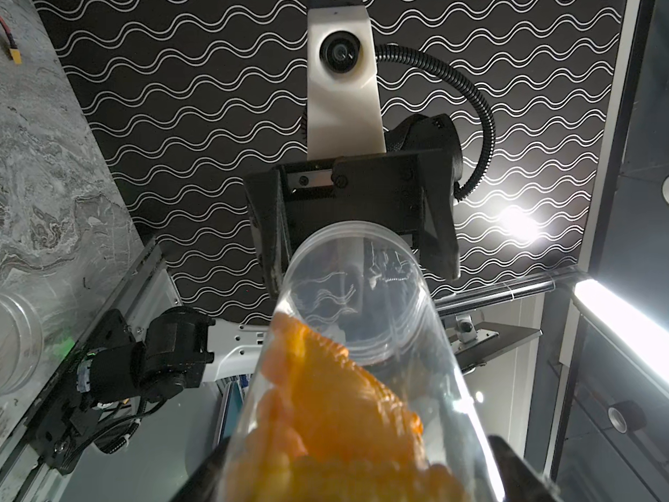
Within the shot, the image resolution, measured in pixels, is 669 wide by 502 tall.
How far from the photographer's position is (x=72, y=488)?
0.433 metres

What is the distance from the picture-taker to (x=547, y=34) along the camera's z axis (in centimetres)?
61.9

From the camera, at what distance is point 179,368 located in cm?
46.5

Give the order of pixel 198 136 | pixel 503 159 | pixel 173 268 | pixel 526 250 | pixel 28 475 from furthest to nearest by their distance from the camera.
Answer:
pixel 526 250
pixel 173 268
pixel 503 159
pixel 198 136
pixel 28 475

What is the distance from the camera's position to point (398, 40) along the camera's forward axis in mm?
615

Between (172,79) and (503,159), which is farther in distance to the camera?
(503,159)

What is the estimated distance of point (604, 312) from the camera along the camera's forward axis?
699mm

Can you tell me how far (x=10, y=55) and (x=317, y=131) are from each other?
47.4cm

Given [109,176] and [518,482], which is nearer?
[518,482]

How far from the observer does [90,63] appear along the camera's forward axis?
1.975 feet

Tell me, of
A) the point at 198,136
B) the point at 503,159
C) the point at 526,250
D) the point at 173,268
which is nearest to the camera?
the point at 198,136

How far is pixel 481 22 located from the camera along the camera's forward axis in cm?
60.8

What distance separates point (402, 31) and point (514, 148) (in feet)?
1.021

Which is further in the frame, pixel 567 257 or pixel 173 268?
pixel 567 257

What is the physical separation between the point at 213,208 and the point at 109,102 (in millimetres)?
224

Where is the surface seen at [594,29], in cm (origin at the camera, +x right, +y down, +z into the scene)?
(47.7, -38.0, 61.9)

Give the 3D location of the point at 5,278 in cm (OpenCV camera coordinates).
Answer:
(-33.7, 2.7, 40.4)

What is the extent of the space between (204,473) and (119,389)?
1.525ft

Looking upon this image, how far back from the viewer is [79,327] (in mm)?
494

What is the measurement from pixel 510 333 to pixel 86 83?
3.014 ft

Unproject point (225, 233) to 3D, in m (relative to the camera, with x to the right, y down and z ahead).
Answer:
(-0.215, -0.033, 0.745)

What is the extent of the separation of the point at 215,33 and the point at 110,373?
0.491 meters

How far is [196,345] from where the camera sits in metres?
0.470
